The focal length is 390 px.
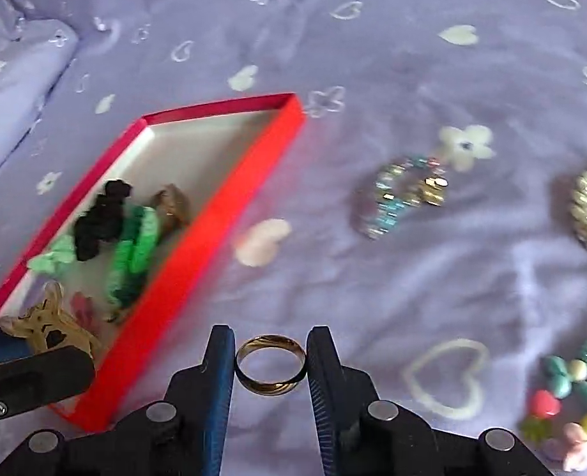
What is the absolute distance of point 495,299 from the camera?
16.6 cm

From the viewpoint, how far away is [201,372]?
0.316ft

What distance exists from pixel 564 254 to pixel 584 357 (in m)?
0.056

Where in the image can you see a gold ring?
(270, 364)

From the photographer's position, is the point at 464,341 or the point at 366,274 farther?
the point at 366,274

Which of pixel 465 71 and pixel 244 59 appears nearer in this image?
pixel 465 71

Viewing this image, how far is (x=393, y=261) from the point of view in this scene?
0.202 metres

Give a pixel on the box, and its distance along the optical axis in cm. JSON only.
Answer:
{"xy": [234, 207], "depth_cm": 26.2}

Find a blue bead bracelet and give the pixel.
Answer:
(400, 194)

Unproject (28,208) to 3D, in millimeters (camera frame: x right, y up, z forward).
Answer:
(-348, 39, 433)

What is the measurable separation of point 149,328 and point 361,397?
0.511 feet

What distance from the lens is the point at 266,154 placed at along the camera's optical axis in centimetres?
28.5

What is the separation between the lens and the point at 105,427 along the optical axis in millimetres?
183

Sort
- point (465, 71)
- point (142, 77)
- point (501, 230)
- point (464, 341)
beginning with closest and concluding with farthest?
point (464, 341)
point (501, 230)
point (465, 71)
point (142, 77)

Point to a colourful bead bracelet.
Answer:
(575, 401)

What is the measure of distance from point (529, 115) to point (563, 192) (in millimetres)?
70

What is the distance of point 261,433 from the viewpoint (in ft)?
0.517

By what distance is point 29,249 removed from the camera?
12.81 inches

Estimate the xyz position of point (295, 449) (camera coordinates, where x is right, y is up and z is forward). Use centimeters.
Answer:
(0.2, -8.8, 14.7)

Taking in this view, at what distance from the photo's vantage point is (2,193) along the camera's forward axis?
0.505 meters

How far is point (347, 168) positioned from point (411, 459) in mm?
221
